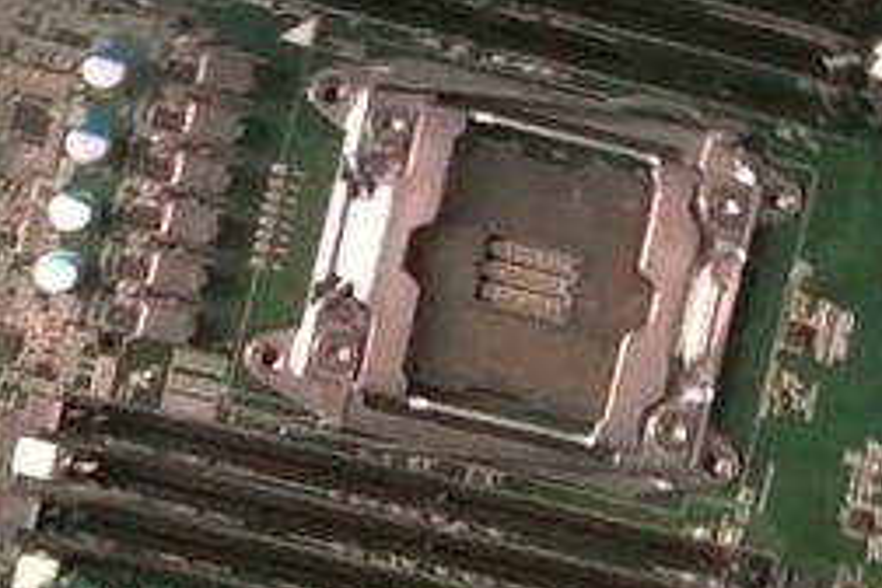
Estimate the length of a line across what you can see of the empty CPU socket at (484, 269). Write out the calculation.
Physical span ≈ 8.4 cm
Endpoints: (324, 233), (730, 326)
Span in pixels = √((730 − 324)² + (326 − 233)²) = 417 px
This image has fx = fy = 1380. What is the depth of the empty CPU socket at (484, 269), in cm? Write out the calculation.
Distance from the camera = focal length × physical span / span in pixels = 1380 × 8.4 / 417 = 27.8 cm
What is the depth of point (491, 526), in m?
0.281
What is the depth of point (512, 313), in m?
0.280
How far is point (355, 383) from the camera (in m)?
0.275
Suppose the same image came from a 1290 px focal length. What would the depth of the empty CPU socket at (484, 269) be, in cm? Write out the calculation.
Distance from the camera = focal length × physical span / span in pixels = 1290 × 8.4 / 417 = 26.0 cm
